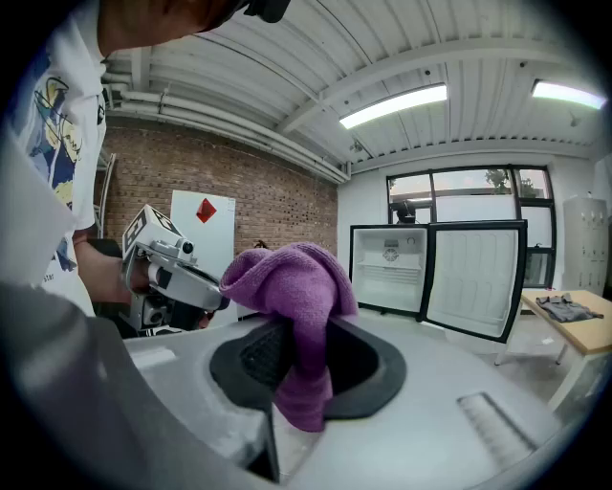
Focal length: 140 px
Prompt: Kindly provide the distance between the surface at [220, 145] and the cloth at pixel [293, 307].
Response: 2.17 meters

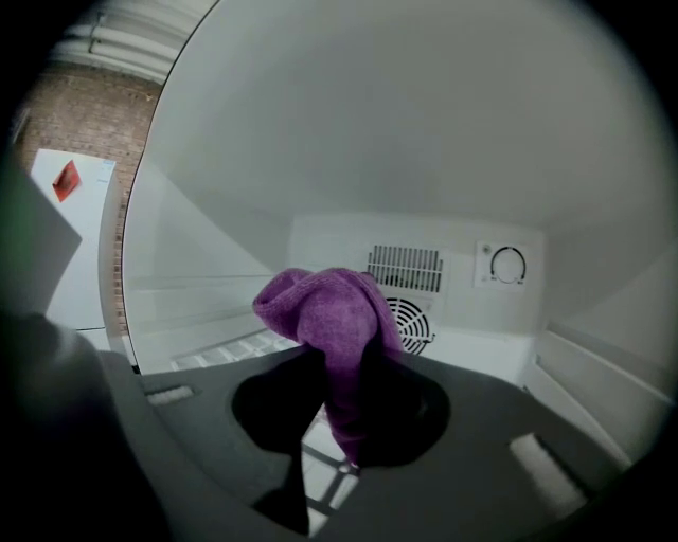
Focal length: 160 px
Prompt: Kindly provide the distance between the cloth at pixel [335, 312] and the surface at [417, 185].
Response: 0.11 meters

